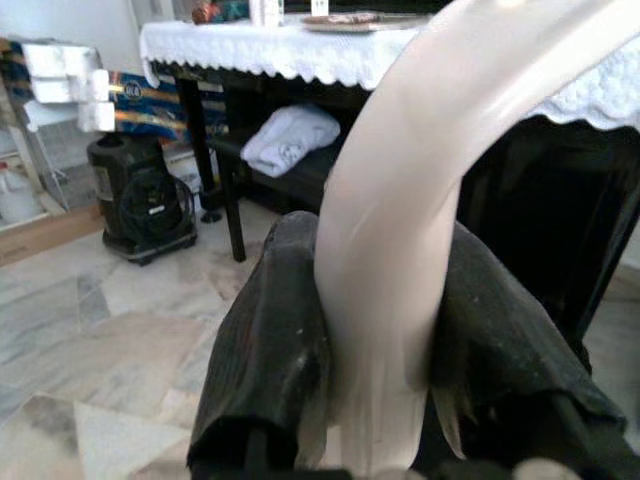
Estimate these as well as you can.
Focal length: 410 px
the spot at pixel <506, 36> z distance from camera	68 mm.
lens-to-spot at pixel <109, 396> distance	952 mm.
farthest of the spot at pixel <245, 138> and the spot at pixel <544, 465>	The spot at pixel <245, 138>.
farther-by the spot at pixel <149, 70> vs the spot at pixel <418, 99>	1255 mm.
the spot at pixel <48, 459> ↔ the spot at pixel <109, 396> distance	155 mm.
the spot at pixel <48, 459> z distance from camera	837 mm.
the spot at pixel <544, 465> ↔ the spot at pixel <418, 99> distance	69 mm.
